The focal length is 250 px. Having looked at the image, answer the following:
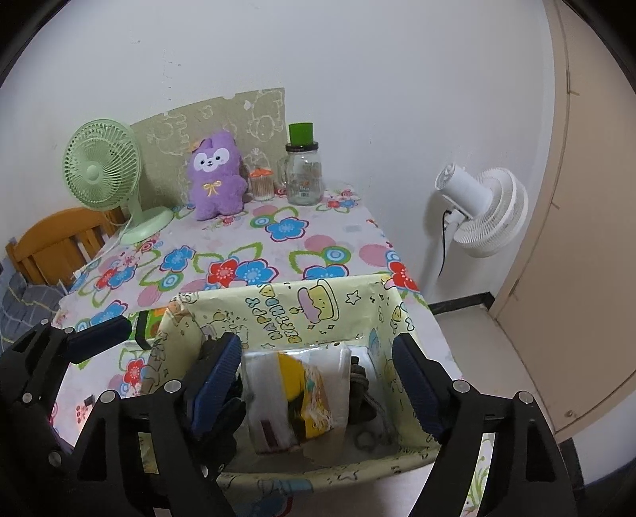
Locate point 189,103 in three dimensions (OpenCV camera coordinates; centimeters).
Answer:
(-32.5, -43.5, 45.6)

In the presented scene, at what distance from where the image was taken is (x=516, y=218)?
17.58 inches

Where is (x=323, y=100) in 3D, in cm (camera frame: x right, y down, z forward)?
(1.8, -43.8, 51.3)

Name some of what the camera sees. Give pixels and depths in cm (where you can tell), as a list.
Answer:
- yellow cartoon-print box (318, 313): 21.4 cm
- glass jar (303, 175)
- green fan (103, 170)
- purple plush (216, 175): 49.1 cm

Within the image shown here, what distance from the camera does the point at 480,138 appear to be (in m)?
0.588

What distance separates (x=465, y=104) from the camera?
1.693 feet

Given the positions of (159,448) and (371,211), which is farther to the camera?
(371,211)

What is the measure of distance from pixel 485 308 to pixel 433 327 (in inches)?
49.54

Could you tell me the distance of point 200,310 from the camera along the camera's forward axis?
0.659 ft

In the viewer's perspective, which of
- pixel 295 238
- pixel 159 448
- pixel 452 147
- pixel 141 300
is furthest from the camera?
pixel 452 147

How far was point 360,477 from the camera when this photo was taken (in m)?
0.088

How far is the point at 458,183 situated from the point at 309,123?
0.397 metres

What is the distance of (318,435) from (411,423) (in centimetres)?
6.6

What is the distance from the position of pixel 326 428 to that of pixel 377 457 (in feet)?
0.209

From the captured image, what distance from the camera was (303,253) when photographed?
0.401 metres

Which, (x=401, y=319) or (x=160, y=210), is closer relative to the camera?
(x=401, y=319)

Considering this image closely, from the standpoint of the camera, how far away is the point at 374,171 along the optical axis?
25.66 inches

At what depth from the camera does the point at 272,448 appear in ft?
0.447
